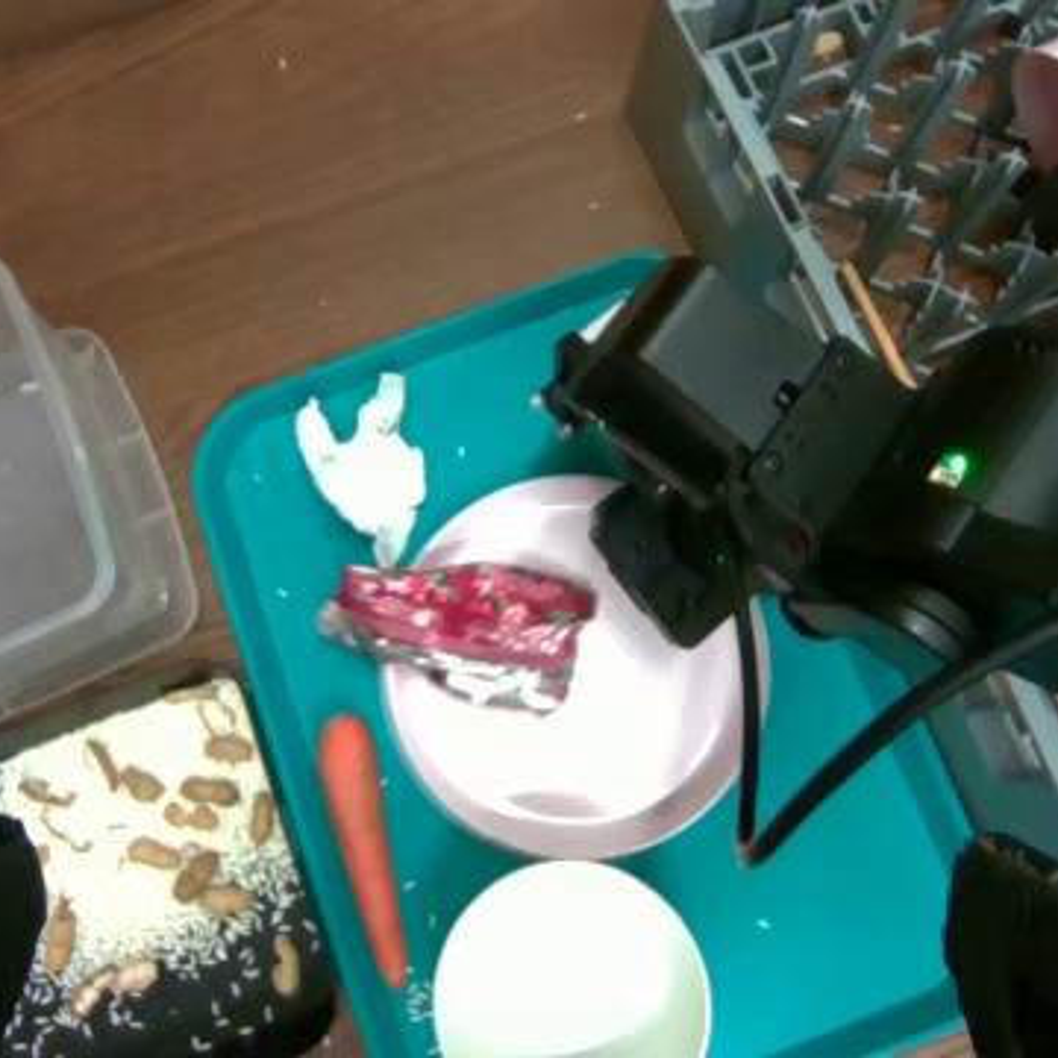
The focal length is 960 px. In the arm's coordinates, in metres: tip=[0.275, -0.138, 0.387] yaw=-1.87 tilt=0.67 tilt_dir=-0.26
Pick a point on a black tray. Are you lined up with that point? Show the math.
Black tray: at (274, 983)
Going straight down, the gripper lands at: (516, 767)
Gap right in the picture ≈ -0.116 m
Gap up in the picture ≈ -0.104 m
Picture right, in the arm's axes = (cos(yaw), sin(yaw)) = (cos(-1.87), sin(-1.87)) = (-0.295, -0.956)
Picture up, in the arm's axes = (-sin(yaw), cos(yaw)) = (0.956, -0.295)
Move = gap right × picture right + gap up × picture up = -0.116 × (-0.295, -0.956) + (-0.104) × (0.956, -0.295) = (-0.065, 0.142) m
Target = tip + move = (0.275, -0.138) + (-0.065, 0.142) = (0.210, 0.004) m
Distance to move = √((-0.065)² + 0.142²) = 0.156 m
Lined up (within 0.02 m)? 0.156 ≥ 0.02, so no
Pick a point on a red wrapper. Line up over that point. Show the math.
Red wrapper: at (456, 612)
Going straight down, the gripper lands at: (516, 767)
Gap right in the picture ≈ -0.028 m
Gap up in the picture ≈ 0.072 m
Picture right, in the arm's axes = (cos(yaw), sin(yaw)) = (cos(-1.87), sin(-1.87)) = (-0.295, -0.956)
Picture up, in the arm's axes = (-sin(yaw), cos(yaw)) = (0.956, -0.295)
Move = gap right × picture right + gap up × picture up = -0.028 × (-0.295, -0.956) + 0.072 × (0.956, -0.295) = (0.077, 0.006) m
Target = tip + move = (0.275, -0.138) + (0.077, 0.006) = (0.352, -0.132) m
Distance to move = √(0.077² + 0.006²) = 0.077 m
Lined up to begin with (within 0.02 m)? 0.077 ≥ 0.02, so no
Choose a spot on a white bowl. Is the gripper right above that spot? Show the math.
White bowl: at (568, 971)
Going straight down, the gripper lands at: (516, 767)
Gap right in the picture ≈ 0.024 m
Gap up in the picture ≈ -0.088 m
Picture right, in the arm's axes = (cos(yaw), sin(yaw)) = (cos(-1.87), sin(-1.87)) = (-0.295, -0.956)
Picture up, in the arm's axes = (-sin(yaw), cos(yaw)) = (0.956, -0.295)
Move = gap right × picture right + gap up × picture up = 0.024 × (-0.295, -0.956) + (-0.088) × (0.956, -0.295) = (-0.091, 0.003) m
Target = tip + move = (0.275, -0.138) + (-0.091, 0.003) = (0.184, -0.135) m
Distance to move = √((-0.091)² + 0.003²) = 0.091 m
Lined up (within 0.02 m)? 0.091 ≥ 0.02, so no
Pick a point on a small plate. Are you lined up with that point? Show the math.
Small plate: at (583, 750)
Going straight down, the gripper lands at: (516, 767)
Gap right in the picture ≈ 0.033 m
Gap up in the picture ≈ 0.008 m
Picture right, in the arm's axes = (cos(yaw), sin(yaw)) = (cos(-1.87), sin(-1.87)) = (-0.295, -0.956)
Picture up, in the arm's axes = (-sin(yaw), cos(yaw)) = (0.956, -0.295)
Move = gap right × picture right + gap up × picture up = 0.033 × (-0.295, -0.956) + 0.008 × (0.956, -0.295) = (-0.002, -0.034) m
Target = tip + move = (0.275, -0.138) + (-0.002, -0.034) = (0.273, -0.172) m
Distance to move = √((-0.002)² + (-0.034)²) = 0.034 m
Lined up (within 0.02 m)? 0.034 ≥ 0.02, so no
